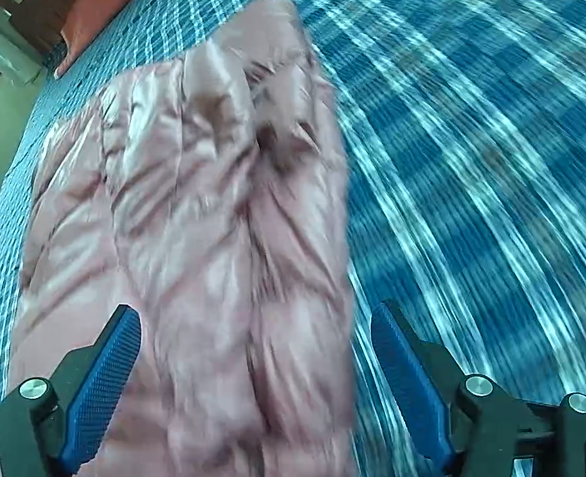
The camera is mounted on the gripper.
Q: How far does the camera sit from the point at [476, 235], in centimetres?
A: 14.0 centimetres
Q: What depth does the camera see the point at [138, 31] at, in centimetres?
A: 66.3 centimetres
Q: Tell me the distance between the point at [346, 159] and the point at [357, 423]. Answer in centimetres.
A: 12.4 centimetres
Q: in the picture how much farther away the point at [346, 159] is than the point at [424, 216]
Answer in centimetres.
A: 3.3 centimetres
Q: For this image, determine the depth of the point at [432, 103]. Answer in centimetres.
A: 17.7 centimetres
